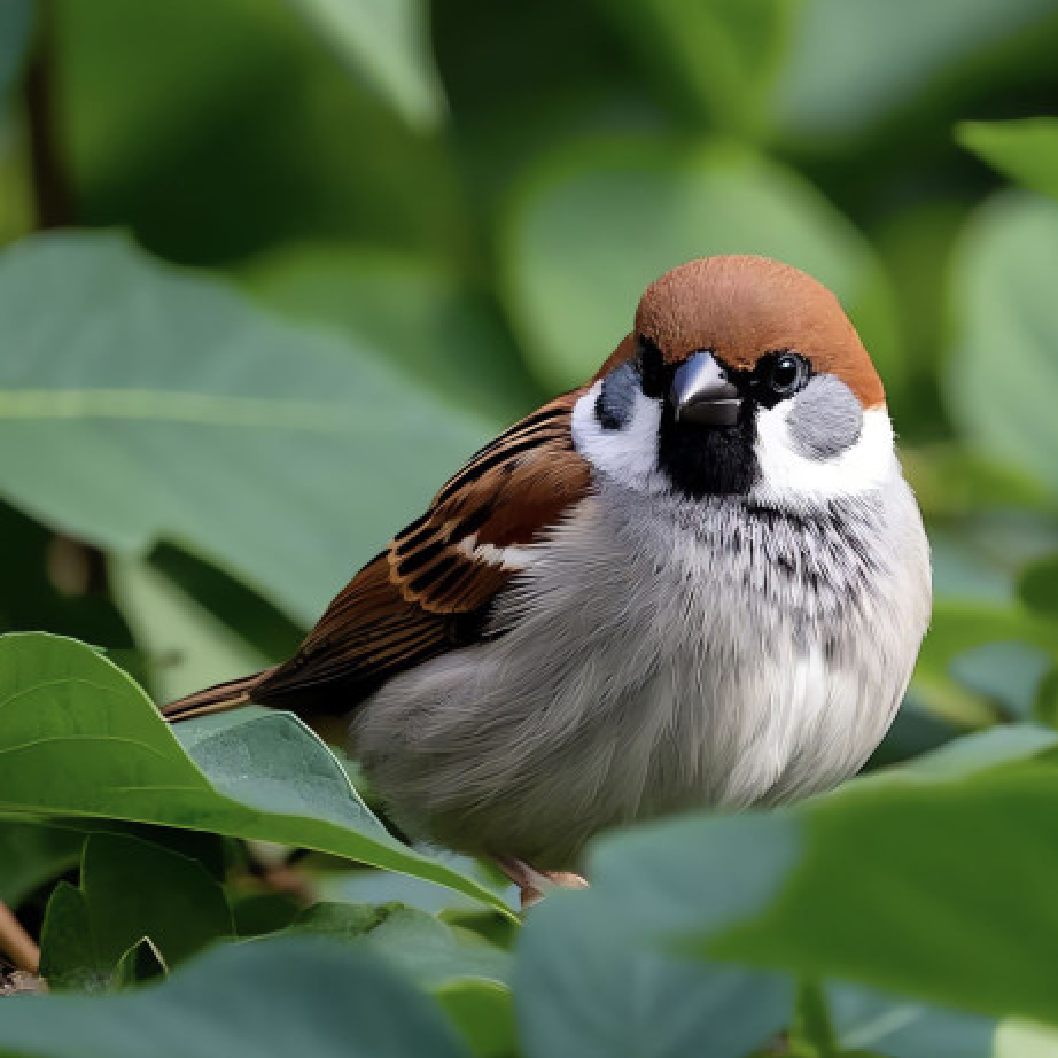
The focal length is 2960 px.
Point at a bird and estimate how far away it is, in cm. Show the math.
Pixel: (639, 593)
Endpoints: (370, 792), (887, 400)
Size in the image = sqrt((887 - 370)^2 + (792 - 400)^2) = 649 px
Physical size: about 8.5 cm
Distance = focal length * physical size / size in the image = 2960 * 8.5 / 649 = 38.8 cm
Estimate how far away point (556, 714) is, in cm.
37.9
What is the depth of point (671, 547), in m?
0.382
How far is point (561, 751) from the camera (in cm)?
37.7
